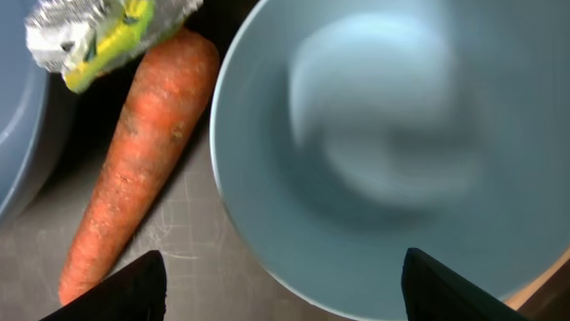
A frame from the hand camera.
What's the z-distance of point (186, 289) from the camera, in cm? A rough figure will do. 16 centimetres.
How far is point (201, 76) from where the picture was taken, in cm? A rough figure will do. 12 centimetres.
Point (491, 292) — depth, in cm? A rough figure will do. 11 centimetres.
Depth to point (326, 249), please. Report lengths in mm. 129 millimetres.
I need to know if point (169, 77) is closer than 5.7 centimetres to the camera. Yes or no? No.
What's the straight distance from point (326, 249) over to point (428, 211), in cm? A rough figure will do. 5 centimetres.
